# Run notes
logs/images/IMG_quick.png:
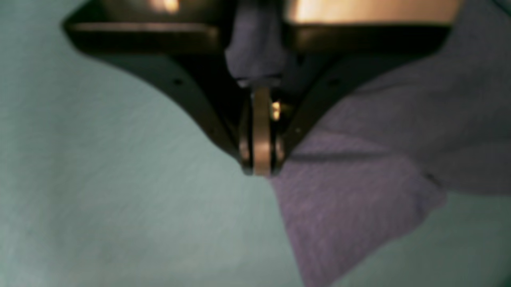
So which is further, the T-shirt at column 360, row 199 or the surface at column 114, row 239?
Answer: Of the T-shirt at column 360, row 199 and the surface at column 114, row 239, the more remote from the camera is the T-shirt at column 360, row 199.
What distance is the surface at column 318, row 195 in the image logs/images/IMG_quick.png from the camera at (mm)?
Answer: The surface at column 318, row 195 in the image logs/images/IMG_quick.png is at a depth of 218 millimetres.
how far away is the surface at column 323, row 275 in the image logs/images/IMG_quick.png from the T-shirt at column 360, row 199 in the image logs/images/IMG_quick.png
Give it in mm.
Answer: Measured point to point, the T-shirt at column 360, row 199 in the image logs/images/IMG_quick.png and the surface at column 323, row 275 in the image logs/images/IMG_quick.png are 92 millimetres apart.
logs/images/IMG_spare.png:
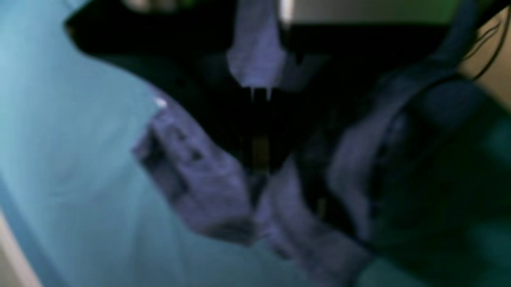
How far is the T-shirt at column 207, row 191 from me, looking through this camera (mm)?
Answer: The camera's distance to the T-shirt at column 207, row 191 comes out to 195 millimetres.
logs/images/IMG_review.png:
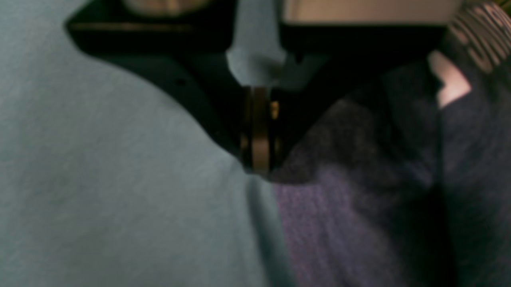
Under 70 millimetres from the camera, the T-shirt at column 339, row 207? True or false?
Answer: False
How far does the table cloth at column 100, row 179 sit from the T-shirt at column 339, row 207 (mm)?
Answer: Taking depth into account, the T-shirt at column 339, row 207 and the table cloth at column 100, row 179 are 122 millimetres apart.
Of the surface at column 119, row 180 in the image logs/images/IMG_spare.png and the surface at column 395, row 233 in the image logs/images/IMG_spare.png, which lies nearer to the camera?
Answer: Looking at the surface at column 119, row 180 in the image logs/images/IMG_spare.png and the surface at column 395, row 233 in the image logs/images/IMG_spare.png, the camera sits closer to the surface at column 395, row 233 in the image logs/images/IMG_spare.png.
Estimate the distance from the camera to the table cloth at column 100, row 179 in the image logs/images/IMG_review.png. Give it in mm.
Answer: The table cloth at column 100, row 179 in the image logs/images/IMG_review.png has a depth from the camera of 97 millimetres.
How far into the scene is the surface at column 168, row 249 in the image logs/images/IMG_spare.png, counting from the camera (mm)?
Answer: From where the picture was taken, the surface at column 168, row 249 in the image logs/images/IMG_spare.png is about 267 millimetres away.
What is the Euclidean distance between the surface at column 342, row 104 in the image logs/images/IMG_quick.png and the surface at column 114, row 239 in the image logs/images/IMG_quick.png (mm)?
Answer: As the crow flies, the surface at column 342, row 104 in the image logs/images/IMG_quick.png to the surface at column 114, row 239 in the image logs/images/IMG_quick.png is 230 millimetres.
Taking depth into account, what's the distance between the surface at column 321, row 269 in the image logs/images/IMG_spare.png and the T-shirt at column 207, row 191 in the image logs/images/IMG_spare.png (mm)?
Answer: The real-world distance between the surface at column 321, row 269 in the image logs/images/IMG_spare.png and the T-shirt at column 207, row 191 in the image logs/images/IMG_spare.png is approximately 111 millimetres.
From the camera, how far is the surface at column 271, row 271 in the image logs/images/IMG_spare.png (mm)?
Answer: The distance between the lens and the surface at column 271, row 271 in the image logs/images/IMG_spare.png is 219 millimetres.
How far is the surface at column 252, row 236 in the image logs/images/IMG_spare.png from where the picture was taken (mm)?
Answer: The surface at column 252, row 236 in the image logs/images/IMG_spare.png has a depth from the camera of 195 millimetres.
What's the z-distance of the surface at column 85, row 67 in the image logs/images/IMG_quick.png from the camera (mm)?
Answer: The surface at column 85, row 67 in the image logs/images/IMG_quick.png lies at roughly 146 millimetres from the camera.
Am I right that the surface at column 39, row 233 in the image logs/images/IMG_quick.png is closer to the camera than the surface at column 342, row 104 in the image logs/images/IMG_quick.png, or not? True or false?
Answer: True
